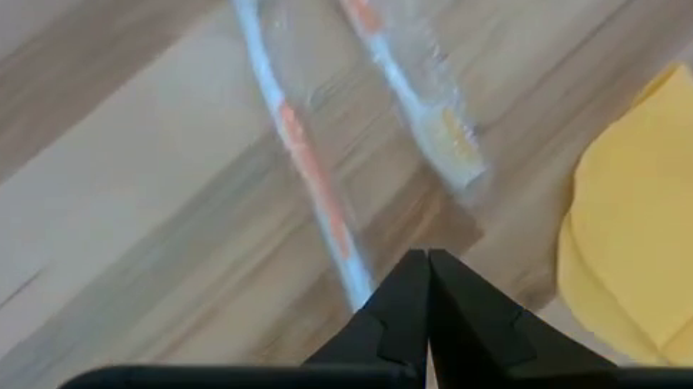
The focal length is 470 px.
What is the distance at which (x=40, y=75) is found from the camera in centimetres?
16.1

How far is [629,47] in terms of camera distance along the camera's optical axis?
0.182m

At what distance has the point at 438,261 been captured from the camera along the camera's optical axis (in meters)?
0.096

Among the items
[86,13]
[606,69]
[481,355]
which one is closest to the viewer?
[481,355]

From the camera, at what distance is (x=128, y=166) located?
167 mm

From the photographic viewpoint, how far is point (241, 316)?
0.178 meters

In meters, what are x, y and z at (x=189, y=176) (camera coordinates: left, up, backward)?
(0.055, 0.006, -0.170)

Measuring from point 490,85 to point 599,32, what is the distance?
0.053 meters

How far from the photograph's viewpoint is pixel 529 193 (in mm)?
185

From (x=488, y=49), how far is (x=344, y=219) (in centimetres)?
8.7

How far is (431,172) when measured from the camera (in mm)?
179

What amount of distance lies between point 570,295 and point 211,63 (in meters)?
0.170

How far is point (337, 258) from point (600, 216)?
11.0 centimetres

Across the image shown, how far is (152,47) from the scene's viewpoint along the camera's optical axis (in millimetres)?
163

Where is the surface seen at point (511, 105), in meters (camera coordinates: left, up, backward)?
(-0.066, 0.036, -0.180)

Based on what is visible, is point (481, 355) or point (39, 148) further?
point (39, 148)

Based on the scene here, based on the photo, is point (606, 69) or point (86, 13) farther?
point (606, 69)

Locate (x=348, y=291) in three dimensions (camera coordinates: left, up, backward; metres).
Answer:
(-0.001, -0.037, -0.181)

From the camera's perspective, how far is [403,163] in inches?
6.99

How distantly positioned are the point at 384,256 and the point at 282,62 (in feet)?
0.269

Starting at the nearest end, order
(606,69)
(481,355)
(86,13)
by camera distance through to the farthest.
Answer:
(481,355) < (86,13) < (606,69)

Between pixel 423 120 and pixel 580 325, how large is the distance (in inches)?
4.48
